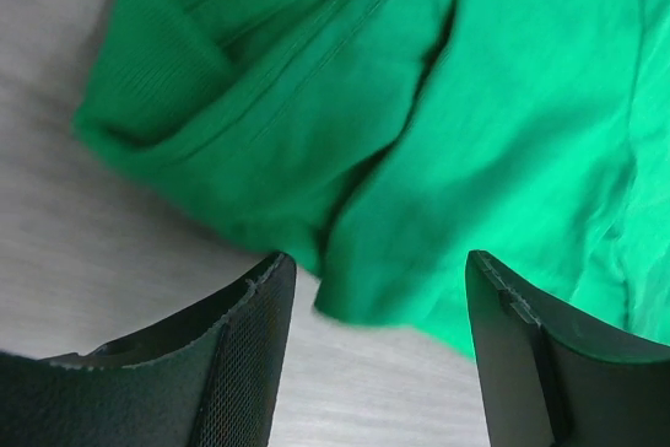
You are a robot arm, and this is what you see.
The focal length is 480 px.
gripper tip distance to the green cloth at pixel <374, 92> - 2.1 inches
